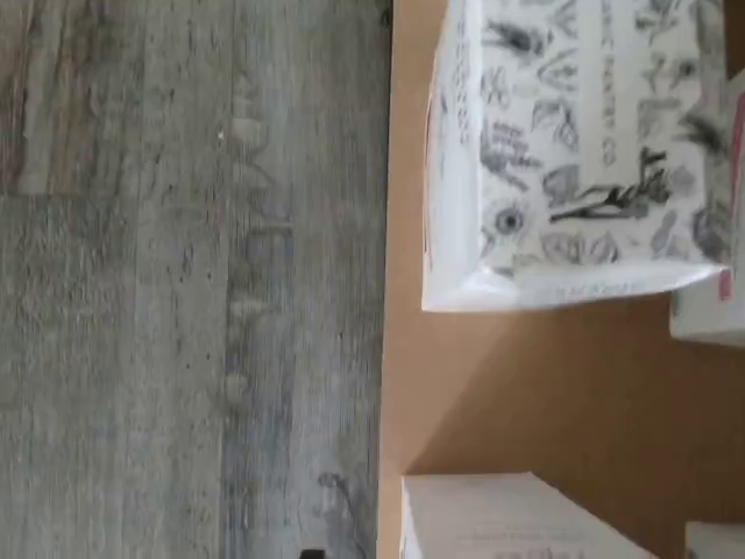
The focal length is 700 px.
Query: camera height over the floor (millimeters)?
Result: It's 427 mm up.
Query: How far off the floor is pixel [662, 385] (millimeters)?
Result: Its height is 77 mm.
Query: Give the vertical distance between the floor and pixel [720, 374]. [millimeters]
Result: Its height is 78 mm.
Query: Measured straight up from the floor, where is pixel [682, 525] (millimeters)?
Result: Its height is 77 mm.
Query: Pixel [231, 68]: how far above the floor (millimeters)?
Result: Its height is 0 mm.
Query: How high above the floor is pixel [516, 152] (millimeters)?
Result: Its height is 255 mm.
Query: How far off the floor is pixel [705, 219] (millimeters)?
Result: Its height is 261 mm.
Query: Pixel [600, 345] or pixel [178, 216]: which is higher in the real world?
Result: Pixel [600, 345] is higher.
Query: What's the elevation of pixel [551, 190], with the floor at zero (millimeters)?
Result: It's 257 mm up.
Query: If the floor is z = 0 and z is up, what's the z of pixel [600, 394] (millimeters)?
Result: It's 76 mm up.
